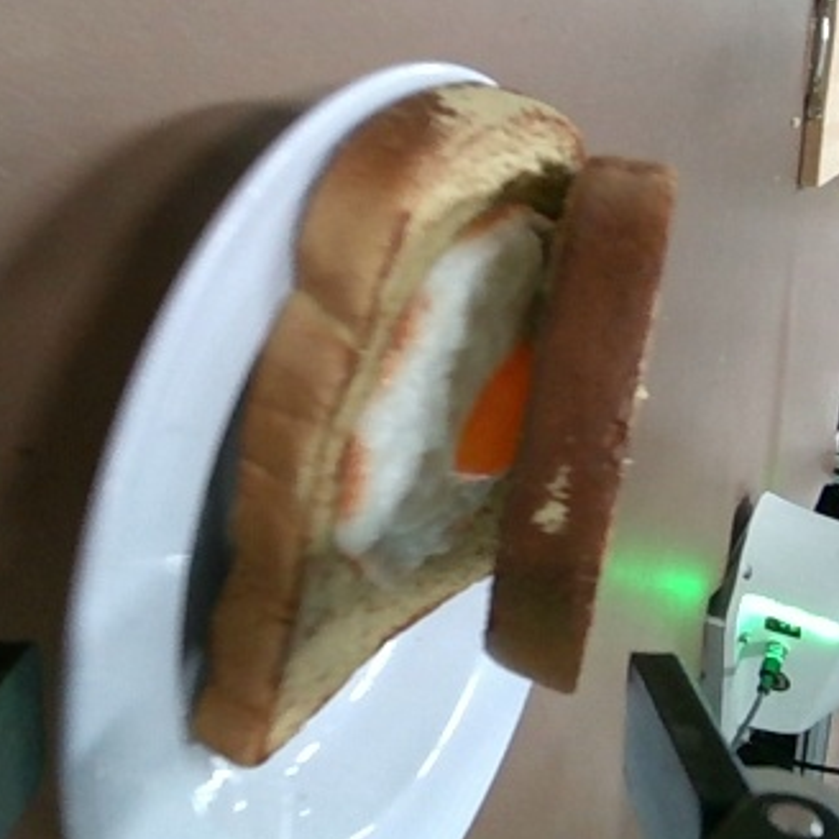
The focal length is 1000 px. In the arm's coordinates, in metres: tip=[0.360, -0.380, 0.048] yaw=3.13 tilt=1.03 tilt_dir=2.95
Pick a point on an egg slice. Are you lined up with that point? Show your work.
Egg slice: pixel (433, 436)
Where the gripper would land if lowered vertically: (90, 614)
Gap right in the image ≈ 0.054 m
Gap up in the image ≈ 0.029 m
Image right, in the arm's axes = (cos(yaw), sin(yaw)) = (cos(3.13), sin(3.13)) = (-1.000, 0.012)
Image up, in the arm's axes = (-sin(yaw), cos(yaw)) = (-0.012, -1.000)
Move = gap right × image right + gap up × image up = 0.054 × (-1.000, 0.012) + 0.029 × (-0.012, -1.000) = (-0.054, -0.028) m
Target = tip + move = (0.360, -0.380) + (-0.054, -0.028) = (0.306, -0.408) m
Distance to move = √((-0.054)² + (-0.028)²) = 0.061 m
Lined up (within 0.02 m)? 0.061 ≥ 0.02, so no
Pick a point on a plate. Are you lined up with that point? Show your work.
Plate: pixel (331, 837)
Where the gripper would land if lowered vertically: (90, 614)
Gap right in the image ≈ 0.048 m
Gap up in the image ≈ -0.078 m
Image right, in the arm's axes = (cos(yaw), sin(yaw)) = (cos(3.13), sin(3.13)) = (-1.000, 0.012)
Image up, in the arm's axes = (-sin(yaw), cos(yaw)) = (-0.012, -1.000)
Move = gap right × image right + gap up × image up = 0.048 × (-1.000, 0.012) + (-0.078) × (-0.012, -1.000) = (-0.047, 0.079) m
Target = tip + move = (0.360, -0.380) + (-0.047, 0.079) = (0.313, -0.301) m
Distance to move = √((-0.047)² + 0.079²) = 0.092 m
Lined up (within 0.02 m)? 0.092 ≥ 0.02, so no
